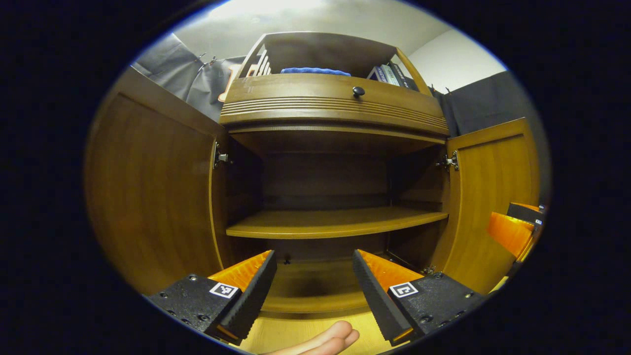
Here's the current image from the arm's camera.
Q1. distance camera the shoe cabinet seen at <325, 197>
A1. ~57.0 cm

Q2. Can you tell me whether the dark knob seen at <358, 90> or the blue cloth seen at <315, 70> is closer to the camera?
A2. the dark knob

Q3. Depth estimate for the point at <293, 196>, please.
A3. ~56.4 cm

